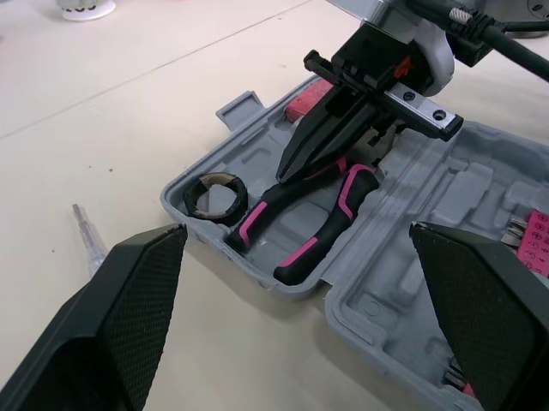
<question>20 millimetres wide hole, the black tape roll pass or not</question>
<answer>no</answer>
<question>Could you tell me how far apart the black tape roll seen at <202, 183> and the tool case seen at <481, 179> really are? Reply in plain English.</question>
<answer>A straight line from the black tape roll seen at <202, 183> to the tool case seen at <481, 179> would be 190 millimetres long.</answer>
